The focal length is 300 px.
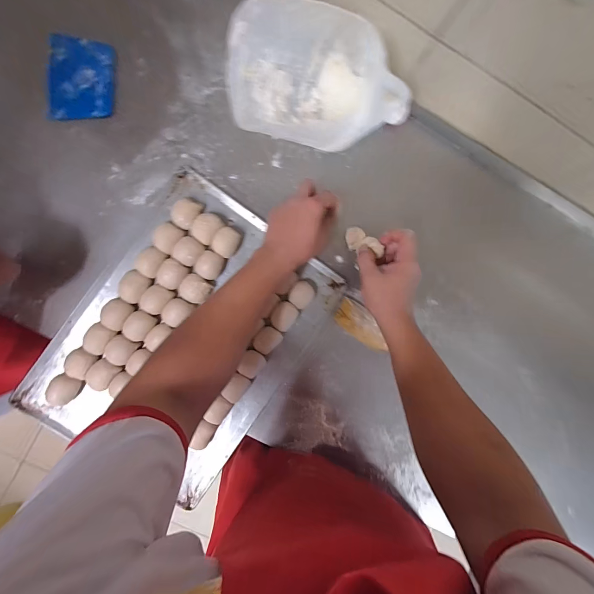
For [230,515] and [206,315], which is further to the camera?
[230,515]

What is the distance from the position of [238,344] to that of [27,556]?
8.71 inches

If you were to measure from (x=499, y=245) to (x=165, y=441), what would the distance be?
0.609 meters

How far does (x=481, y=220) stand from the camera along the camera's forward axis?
0.547m

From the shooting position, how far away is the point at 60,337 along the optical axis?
0.463 m

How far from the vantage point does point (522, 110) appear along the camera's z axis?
1.403ft

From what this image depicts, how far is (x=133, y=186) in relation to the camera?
46.9 centimetres

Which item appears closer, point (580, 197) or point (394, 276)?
point (394, 276)

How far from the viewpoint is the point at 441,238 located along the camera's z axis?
21.07 inches

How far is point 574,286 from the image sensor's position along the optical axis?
59.4 cm

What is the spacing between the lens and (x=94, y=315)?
0.464 meters

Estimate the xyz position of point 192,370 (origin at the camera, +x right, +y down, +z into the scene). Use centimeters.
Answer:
(-10.7, 7.5, 30.5)

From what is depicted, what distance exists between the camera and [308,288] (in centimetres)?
48.5

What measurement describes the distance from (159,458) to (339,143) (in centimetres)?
42.8

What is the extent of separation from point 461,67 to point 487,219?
10.05 inches

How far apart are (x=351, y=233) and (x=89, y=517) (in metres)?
0.449

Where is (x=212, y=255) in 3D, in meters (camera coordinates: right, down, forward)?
(-0.133, -0.064, 0.468)

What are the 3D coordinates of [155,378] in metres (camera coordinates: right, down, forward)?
(-0.139, 0.080, 0.293)

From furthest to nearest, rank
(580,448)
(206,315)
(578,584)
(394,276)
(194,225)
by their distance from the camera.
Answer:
1. (580,448)
2. (194,225)
3. (394,276)
4. (206,315)
5. (578,584)

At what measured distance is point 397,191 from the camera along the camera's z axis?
0.508 metres

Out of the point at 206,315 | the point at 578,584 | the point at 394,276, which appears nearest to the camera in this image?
the point at 578,584

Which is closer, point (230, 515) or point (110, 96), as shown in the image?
point (230, 515)

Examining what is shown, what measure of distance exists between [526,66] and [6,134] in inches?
29.00
